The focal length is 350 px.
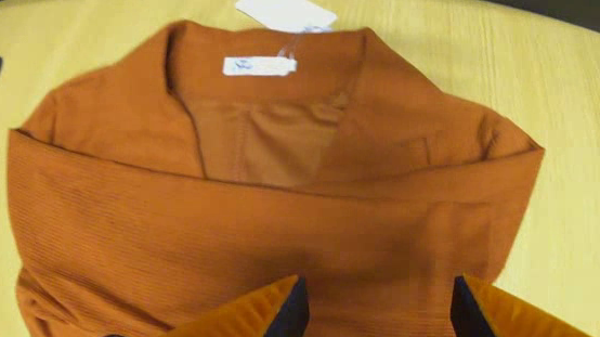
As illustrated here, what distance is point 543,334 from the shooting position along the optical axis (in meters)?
0.079

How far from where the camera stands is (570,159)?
0.714ft

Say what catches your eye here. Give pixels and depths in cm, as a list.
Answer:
- rust-orange ribbed knit garment (262, 225): 21.3 cm

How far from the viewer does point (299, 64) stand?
0.251m

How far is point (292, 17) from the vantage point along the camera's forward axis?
0.270m

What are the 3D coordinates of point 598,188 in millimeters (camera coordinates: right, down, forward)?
(243, 24, 208)

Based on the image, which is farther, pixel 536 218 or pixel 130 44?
pixel 130 44

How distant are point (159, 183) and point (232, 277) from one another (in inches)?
3.38

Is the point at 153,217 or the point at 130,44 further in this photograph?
the point at 130,44

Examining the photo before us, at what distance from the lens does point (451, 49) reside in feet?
0.831

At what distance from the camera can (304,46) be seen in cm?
25.5

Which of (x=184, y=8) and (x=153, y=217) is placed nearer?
(x=153, y=217)

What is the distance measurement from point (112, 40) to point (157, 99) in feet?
0.395

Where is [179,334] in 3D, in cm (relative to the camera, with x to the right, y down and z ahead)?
(-4.5, 6.3, 10.2)

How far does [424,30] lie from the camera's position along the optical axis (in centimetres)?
25.9

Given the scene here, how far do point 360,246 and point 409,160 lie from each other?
74 millimetres

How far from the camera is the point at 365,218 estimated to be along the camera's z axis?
21.3cm

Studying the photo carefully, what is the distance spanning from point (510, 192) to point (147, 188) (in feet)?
0.831
